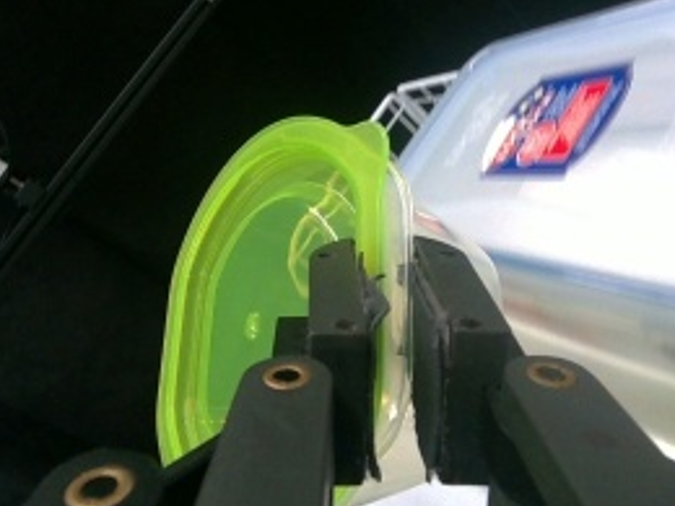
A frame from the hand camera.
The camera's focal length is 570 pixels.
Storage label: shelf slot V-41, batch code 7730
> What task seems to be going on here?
Gripping a plastic container
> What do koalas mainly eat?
Koalas mainly eat eucalyptus leaves.
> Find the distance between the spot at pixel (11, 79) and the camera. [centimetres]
100.9 centimetres.
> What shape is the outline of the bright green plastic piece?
It has a rounded outline with a small tab sticking out at the top.
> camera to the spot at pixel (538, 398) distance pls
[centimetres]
6.6 centimetres.
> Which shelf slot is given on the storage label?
V-41
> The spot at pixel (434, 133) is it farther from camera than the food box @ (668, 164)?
Yes.
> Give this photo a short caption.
Gripper at a bright green lid
